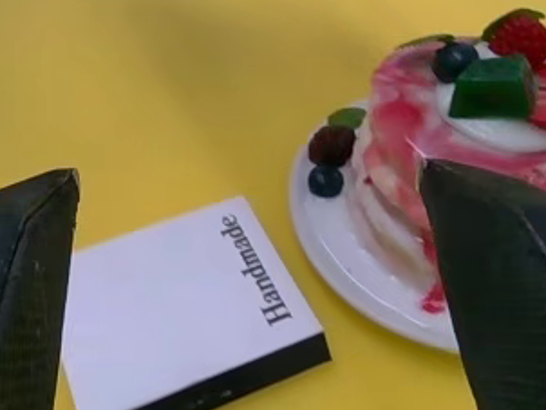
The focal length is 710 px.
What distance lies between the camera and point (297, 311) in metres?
0.25

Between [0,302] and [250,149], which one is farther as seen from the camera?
[250,149]

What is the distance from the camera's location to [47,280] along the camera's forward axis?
82 millimetres

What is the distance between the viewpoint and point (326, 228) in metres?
0.27

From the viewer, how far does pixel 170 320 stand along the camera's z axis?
24.9cm

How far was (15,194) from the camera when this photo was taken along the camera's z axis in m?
0.08

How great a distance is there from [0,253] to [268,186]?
231 millimetres

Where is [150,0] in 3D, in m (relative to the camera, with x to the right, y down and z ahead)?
(-0.066, -0.111, 0.371)

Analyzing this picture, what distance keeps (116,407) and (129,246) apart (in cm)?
6.1

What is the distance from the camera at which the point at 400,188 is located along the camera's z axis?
23.2 centimetres

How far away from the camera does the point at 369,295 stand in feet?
0.86

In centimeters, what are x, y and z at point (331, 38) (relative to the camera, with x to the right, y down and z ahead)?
(3.0, -8.5, 35.9)

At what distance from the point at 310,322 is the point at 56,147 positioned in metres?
0.14

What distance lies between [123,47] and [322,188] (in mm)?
140

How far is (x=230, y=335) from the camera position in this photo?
246 millimetres

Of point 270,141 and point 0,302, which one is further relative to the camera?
point 270,141

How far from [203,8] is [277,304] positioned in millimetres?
184

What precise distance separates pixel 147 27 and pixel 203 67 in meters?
0.04

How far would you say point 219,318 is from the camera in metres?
0.25

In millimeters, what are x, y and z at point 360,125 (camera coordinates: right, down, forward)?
(32, -30, 263)
